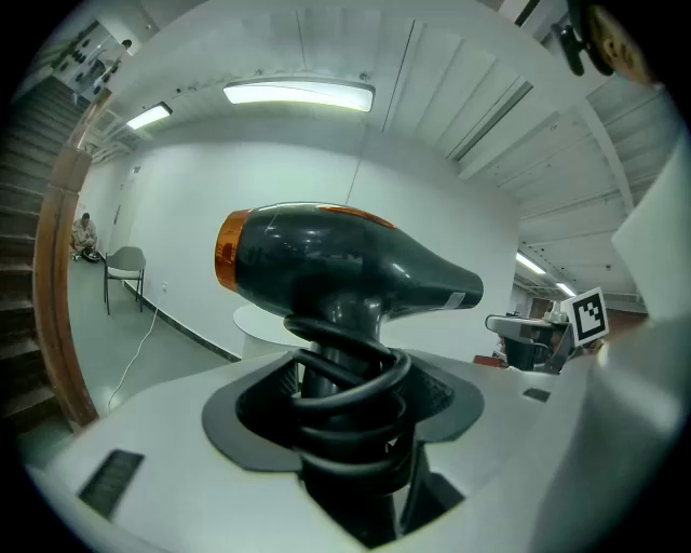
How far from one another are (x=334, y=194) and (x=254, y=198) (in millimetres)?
713

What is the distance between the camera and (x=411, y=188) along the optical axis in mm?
1306

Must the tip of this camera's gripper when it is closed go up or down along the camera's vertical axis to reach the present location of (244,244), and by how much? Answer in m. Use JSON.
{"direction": "up", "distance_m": 0.073}

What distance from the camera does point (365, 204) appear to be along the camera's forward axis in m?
1.29

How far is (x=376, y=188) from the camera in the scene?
1.29m

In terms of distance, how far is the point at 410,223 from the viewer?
1.31 metres

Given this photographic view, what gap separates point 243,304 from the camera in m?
1.27

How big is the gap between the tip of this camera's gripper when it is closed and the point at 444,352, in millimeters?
1682

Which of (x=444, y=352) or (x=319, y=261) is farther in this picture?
(x=444, y=352)

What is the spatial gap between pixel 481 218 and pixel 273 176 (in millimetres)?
2056

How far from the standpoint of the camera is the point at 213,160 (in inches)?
48.27

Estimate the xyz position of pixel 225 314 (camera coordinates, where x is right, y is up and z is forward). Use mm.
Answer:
(-1097, -365, 1266)

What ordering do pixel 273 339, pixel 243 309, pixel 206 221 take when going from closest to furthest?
pixel 273 339, pixel 243 309, pixel 206 221

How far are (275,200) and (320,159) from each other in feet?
1.78

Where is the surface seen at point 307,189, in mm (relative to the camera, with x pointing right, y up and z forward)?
(-327, 726, 1272)

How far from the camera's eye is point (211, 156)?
4.012 ft

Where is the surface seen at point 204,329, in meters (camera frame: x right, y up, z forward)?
(-1.384, -0.542, 1.260)

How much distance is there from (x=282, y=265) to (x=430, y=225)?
151.7 cm

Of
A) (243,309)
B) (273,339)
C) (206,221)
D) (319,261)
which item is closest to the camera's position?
(319,261)

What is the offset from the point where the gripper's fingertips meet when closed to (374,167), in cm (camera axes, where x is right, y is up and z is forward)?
(24.5, 100.9, 118.1)

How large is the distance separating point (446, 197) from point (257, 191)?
1.74 metres

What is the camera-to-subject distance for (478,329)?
1.35m

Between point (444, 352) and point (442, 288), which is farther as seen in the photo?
point (444, 352)

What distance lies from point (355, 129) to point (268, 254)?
6.068 ft

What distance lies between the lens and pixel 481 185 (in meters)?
1.34

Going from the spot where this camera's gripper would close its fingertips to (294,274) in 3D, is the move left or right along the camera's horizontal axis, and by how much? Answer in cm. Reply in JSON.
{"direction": "left", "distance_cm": 4.0}
